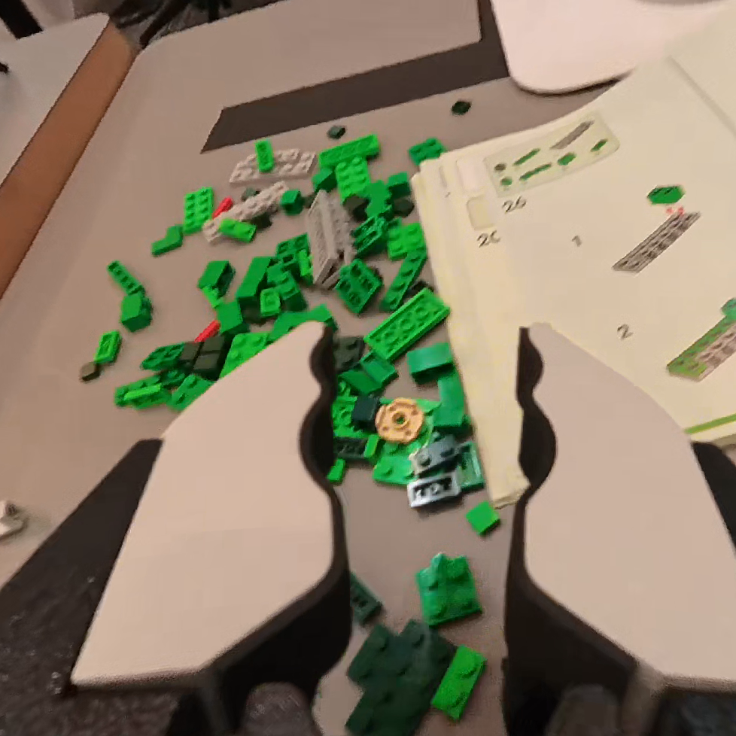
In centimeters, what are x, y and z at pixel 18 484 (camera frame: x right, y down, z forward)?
(-13.7, 4.7, 25.8)

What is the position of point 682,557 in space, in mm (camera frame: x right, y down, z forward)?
(39, 23, 71)

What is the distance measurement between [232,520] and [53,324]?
27.6 cm

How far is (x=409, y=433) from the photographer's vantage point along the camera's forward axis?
0.665 feet

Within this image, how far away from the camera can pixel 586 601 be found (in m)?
0.067

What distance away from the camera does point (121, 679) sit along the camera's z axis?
0.064m

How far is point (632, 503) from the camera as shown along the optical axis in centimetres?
7.9

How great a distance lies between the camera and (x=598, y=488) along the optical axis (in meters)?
0.082

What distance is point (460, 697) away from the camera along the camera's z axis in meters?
0.151

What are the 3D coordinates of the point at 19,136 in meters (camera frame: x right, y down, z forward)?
(-0.209, -0.141, 0.397)

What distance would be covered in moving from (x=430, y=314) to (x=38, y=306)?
0.712ft

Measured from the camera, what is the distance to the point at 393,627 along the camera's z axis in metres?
0.173

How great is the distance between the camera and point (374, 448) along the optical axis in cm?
20.3

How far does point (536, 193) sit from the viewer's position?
0.257 metres
